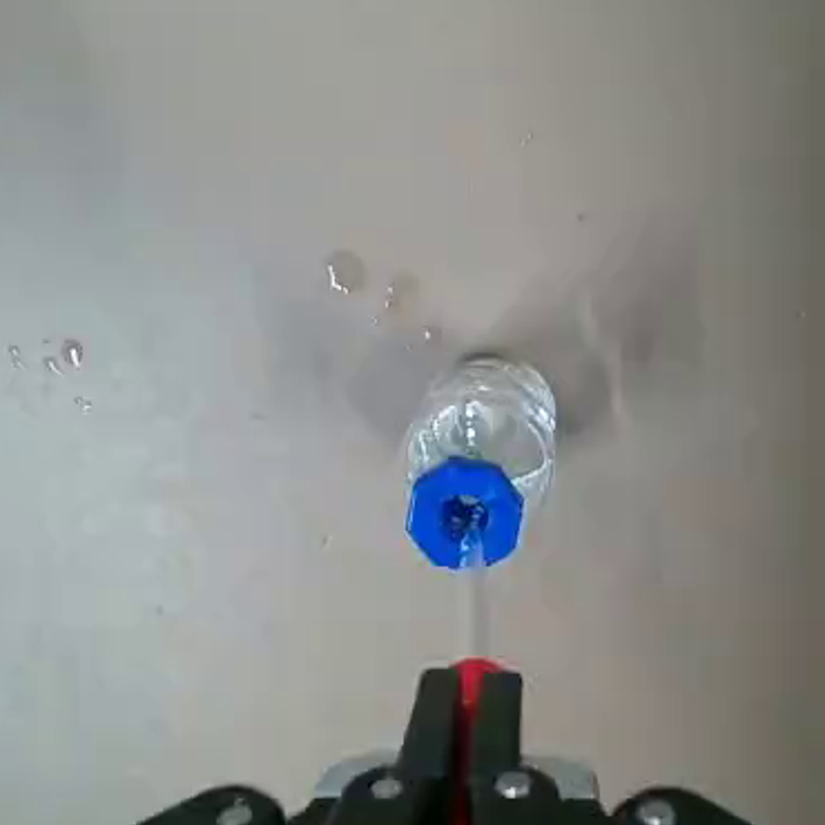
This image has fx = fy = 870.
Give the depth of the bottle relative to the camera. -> 0.285 meters.
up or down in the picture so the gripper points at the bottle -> Up.
